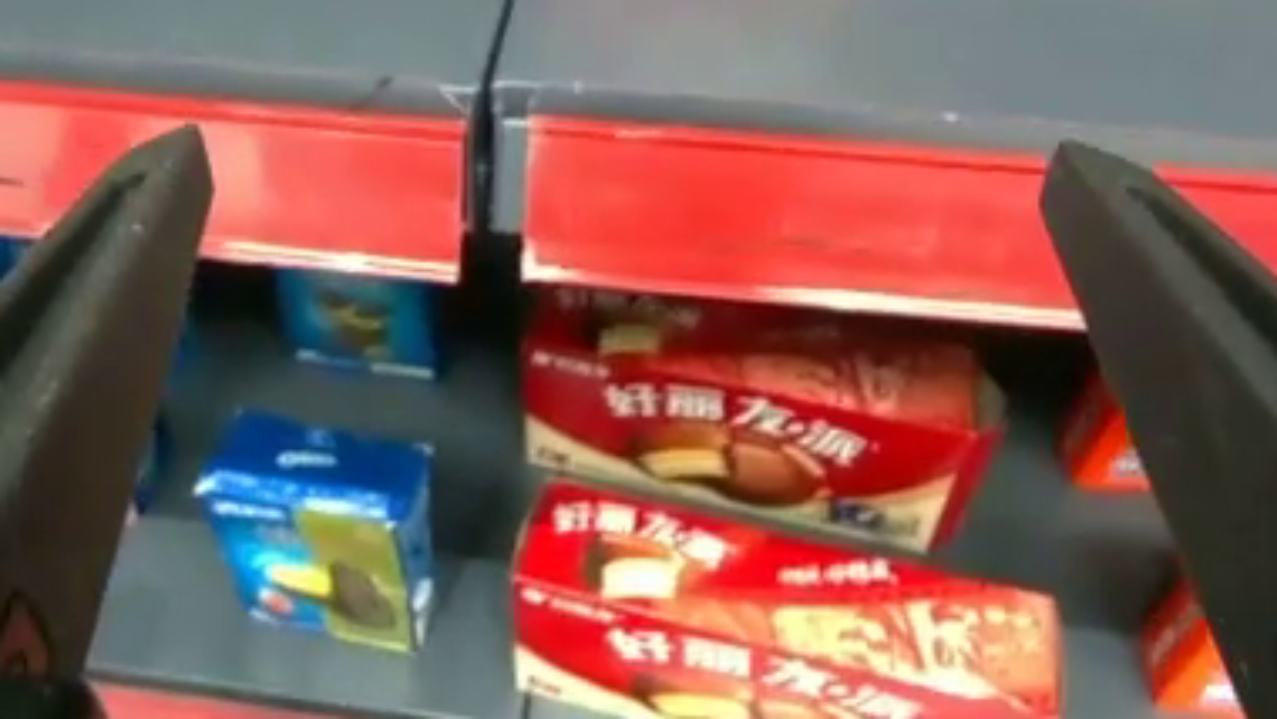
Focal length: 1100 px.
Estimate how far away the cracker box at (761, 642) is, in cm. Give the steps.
True size ~ 23.0 cm
Edges: (514, 582), (1052, 714)
Size in pixels = sqrt((1052 - 514)**2 + (714 - 582)**2) = 554 px
Distance from the camera = focal length * true size / size in pixels = 1100 * 23.0 / 554 = 45.7 cm
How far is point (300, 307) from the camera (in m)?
0.671
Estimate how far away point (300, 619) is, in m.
0.573
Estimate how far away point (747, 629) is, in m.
0.469
